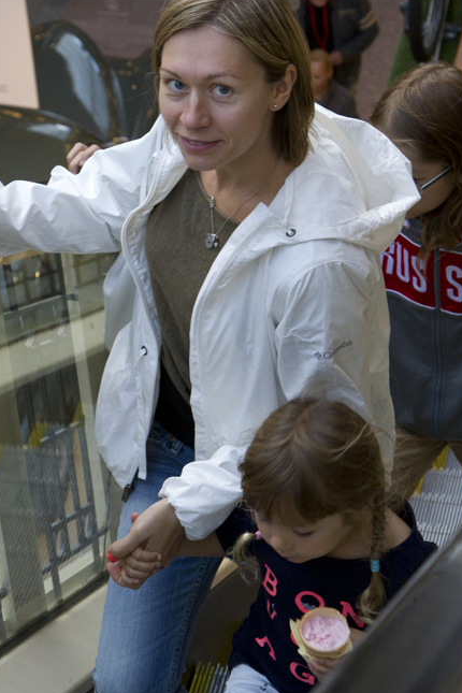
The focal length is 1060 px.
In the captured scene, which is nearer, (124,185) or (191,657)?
(124,185)

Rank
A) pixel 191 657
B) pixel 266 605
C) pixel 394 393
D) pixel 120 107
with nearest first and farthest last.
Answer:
pixel 266 605 < pixel 394 393 < pixel 191 657 < pixel 120 107

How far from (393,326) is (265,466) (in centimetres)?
80

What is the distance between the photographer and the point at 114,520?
273 centimetres

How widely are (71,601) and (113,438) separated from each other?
713mm

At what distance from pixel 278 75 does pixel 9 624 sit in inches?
58.2

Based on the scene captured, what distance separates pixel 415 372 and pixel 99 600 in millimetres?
986

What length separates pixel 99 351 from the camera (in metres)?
2.67

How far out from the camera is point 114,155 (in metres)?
2.00

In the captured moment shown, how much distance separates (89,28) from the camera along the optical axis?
8.87 meters

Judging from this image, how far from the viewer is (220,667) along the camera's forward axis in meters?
2.85

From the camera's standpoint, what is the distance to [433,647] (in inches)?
34.5

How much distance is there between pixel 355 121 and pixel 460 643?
1.24 metres

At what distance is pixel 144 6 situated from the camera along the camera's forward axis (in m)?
8.89

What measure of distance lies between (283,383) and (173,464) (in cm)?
41

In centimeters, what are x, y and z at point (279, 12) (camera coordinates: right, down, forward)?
(8, -54, 169)

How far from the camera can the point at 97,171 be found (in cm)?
200

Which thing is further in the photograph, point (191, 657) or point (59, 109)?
point (59, 109)

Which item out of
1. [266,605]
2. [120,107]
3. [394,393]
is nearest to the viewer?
[266,605]

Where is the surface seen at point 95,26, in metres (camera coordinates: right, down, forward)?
(-1.16, -2.74, 8.91)

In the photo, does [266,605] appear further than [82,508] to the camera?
No

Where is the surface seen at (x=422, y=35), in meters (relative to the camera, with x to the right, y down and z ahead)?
(1.12, -1.81, 6.09)

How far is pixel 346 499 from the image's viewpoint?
5.40ft
